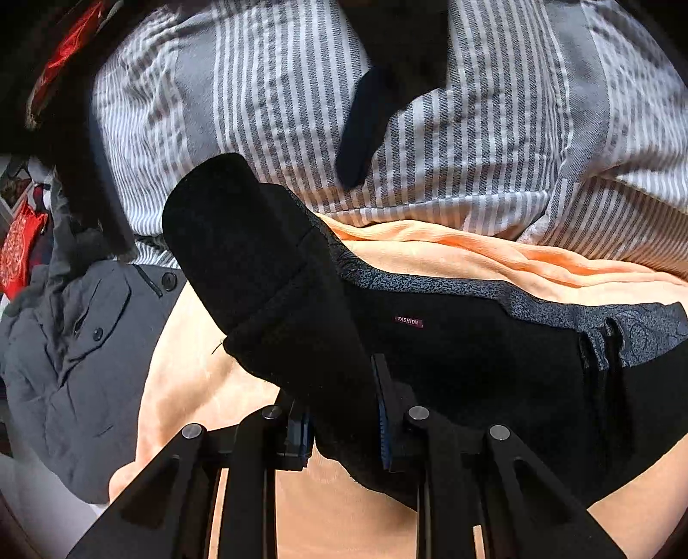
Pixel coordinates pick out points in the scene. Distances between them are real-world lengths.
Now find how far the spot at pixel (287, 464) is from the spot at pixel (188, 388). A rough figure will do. around 17 cm
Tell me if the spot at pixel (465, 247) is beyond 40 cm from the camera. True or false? false
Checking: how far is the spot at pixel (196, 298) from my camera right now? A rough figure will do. around 25 cm
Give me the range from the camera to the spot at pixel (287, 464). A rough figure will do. around 7 cm
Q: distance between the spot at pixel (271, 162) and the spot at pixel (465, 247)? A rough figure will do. around 21 cm
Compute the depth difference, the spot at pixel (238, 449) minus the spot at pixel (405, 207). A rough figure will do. around -19 cm
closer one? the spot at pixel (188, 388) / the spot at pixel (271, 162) the spot at pixel (188, 388)
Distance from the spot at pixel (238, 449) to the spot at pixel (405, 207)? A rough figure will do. around 24 cm
